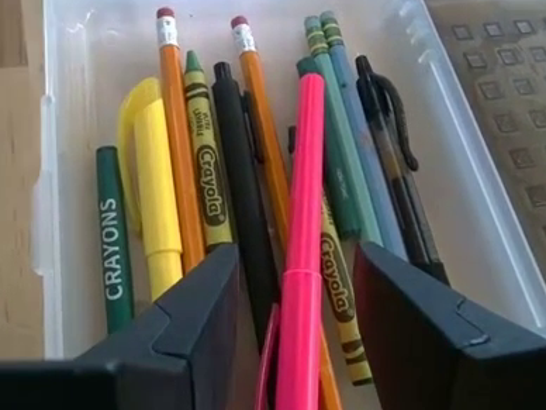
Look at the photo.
**Working rightmost-first in the camera view, which should be grasped before the other, the green crayon-like pencil at pixel (111, 214) or the green crayon at pixel (206, 152)?**
The green crayon

**Starting above the green crayon-like pencil at pixel (111, 214), does the gripper need to move right in the image to reach the green crayon at pixel (206, 152)?**
Yes

